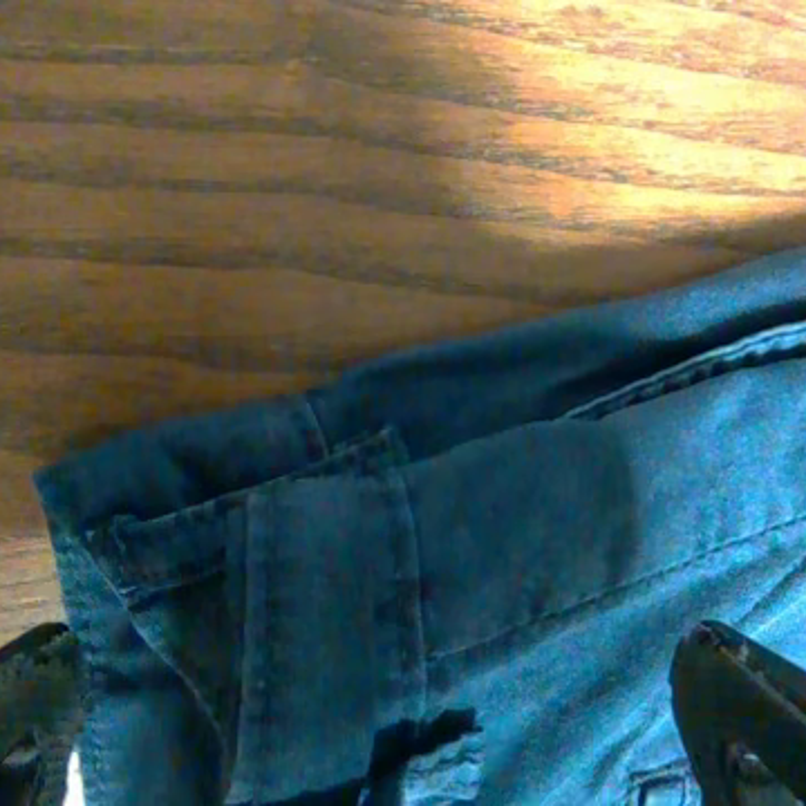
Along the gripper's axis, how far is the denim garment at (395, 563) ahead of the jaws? 21 mm ahead.
